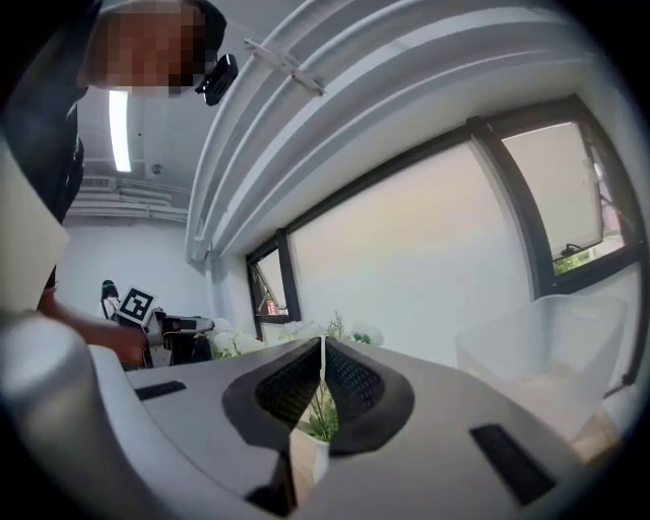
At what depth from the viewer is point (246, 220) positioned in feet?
4.450

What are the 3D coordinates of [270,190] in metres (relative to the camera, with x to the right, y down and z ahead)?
(-0.411, -0.541, 1.063)

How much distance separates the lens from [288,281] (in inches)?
52.65

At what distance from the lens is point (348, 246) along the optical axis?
1014mm

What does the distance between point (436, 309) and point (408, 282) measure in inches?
7.87

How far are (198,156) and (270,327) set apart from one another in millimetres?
2203

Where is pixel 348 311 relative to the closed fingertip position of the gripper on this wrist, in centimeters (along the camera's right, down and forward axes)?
(16.9, 28.4, 91.4)

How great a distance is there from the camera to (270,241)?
1.501 m

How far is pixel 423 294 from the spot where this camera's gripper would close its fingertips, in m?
0.809

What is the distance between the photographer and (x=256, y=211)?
1208 mm

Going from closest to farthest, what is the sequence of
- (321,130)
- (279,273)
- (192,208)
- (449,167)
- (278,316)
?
(449,167) → (321,130) → (192,208) → (278,316) → (279,273)

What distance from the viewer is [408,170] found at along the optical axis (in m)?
0.735

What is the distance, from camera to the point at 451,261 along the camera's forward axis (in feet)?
2.056

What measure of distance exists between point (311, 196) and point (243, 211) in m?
0.738

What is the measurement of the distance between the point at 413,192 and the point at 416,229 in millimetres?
205

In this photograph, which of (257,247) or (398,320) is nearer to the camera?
(398,320)

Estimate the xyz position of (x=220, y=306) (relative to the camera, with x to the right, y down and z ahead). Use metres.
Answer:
(-1.601, 0.678, 2.056)

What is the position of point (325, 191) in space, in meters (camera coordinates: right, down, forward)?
(0.002, -0.466, 0.961)

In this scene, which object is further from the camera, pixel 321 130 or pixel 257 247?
pixel 257 247

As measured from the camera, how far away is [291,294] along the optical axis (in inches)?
52.27

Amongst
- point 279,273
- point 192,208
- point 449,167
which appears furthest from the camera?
point 279,273

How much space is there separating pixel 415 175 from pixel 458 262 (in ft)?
1.686

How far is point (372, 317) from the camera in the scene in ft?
2.985

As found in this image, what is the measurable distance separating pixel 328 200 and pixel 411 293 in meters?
0.793

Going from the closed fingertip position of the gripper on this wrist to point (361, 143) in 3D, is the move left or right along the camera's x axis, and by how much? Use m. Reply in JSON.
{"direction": "right", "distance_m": 0.176}

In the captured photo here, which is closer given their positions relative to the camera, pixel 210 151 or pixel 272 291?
pixel 210 151

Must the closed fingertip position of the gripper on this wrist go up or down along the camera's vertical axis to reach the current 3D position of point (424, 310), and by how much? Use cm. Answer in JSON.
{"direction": "down", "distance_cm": 20.2}
